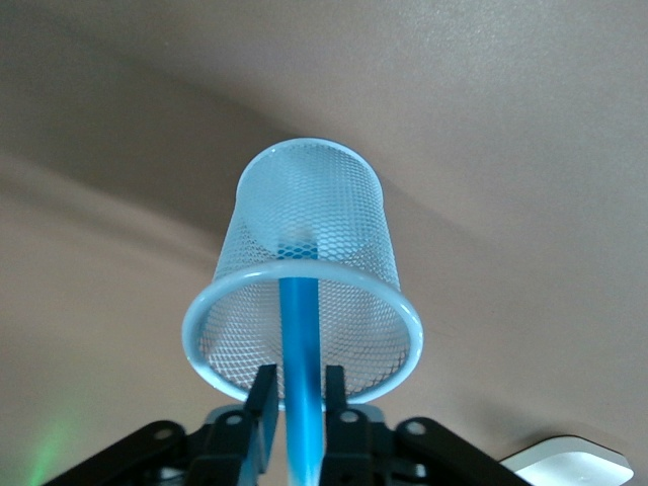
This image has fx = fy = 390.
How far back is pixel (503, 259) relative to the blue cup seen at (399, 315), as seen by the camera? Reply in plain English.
Looks like 10.7cm.

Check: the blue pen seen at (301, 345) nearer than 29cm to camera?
Yes.

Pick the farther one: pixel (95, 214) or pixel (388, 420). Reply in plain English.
Looks like pixel (388, 420).

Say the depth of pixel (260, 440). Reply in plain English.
Pixel (260, 440) sits about 12.4cm away.

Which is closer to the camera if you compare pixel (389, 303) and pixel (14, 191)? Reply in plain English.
Pixel (389, 303) is the nearer one.

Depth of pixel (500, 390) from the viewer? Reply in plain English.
Around 33.5cm.

